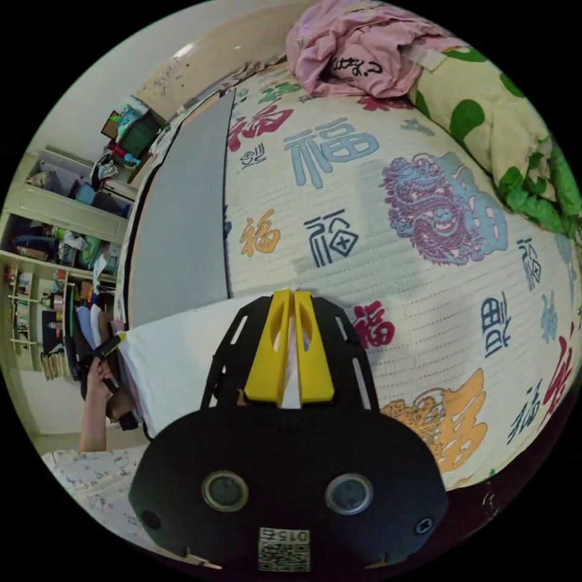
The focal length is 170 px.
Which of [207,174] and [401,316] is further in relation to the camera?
[207,174]

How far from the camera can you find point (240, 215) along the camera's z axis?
0.287m

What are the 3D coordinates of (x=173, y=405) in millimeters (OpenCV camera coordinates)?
(-275, 262, 303)

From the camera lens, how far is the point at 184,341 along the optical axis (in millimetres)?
288

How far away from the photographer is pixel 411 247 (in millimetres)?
174

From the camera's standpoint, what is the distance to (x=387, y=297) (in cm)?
18.4

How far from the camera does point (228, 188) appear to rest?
31.3 cm

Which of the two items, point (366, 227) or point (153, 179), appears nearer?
point (366, 227)

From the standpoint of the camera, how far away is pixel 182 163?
1.516 ft

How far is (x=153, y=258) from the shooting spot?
40.6 cm

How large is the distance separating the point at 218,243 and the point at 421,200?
0.330 meters

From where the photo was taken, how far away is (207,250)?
0.293 meters

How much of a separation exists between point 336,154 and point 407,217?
165 millimetres

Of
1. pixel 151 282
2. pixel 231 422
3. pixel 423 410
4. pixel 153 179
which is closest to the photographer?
pixel 231 422

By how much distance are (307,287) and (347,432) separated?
191 mm

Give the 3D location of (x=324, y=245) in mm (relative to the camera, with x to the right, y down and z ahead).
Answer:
(48, -67, 220)

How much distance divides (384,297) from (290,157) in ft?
0.974

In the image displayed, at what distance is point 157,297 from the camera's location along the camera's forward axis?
0.364 m

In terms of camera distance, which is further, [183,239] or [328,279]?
[183,239]

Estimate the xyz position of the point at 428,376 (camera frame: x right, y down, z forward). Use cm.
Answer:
(16.8, 9.8, 15.2)

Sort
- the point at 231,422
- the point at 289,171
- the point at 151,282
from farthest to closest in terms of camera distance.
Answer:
the point at 151,282, the point at 289,171, the point at 231,422

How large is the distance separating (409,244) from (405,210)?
5.0 cm

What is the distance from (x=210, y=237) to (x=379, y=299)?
0.991 ft
